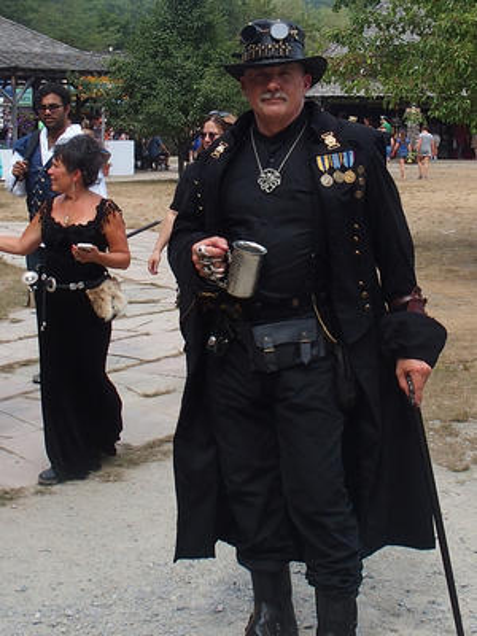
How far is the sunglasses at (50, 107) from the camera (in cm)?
280.0
